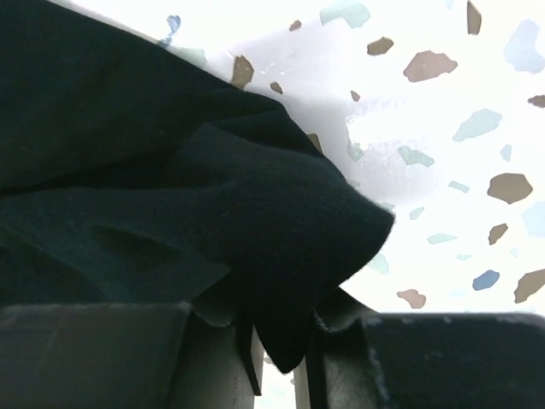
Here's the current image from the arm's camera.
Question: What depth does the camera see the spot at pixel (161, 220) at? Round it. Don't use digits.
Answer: Six inches

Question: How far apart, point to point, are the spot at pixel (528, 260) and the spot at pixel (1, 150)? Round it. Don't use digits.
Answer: Eleven inches

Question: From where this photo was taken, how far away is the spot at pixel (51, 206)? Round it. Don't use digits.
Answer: Seven inches

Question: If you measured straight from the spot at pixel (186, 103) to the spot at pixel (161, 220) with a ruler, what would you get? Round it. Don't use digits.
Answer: Two inches

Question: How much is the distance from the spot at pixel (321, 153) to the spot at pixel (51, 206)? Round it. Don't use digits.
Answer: Five inches

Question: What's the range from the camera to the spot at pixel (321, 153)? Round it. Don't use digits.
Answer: Six inches

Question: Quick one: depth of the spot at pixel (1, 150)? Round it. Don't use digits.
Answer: Seven inches

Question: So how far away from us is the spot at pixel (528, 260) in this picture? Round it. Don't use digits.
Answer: Seven inches

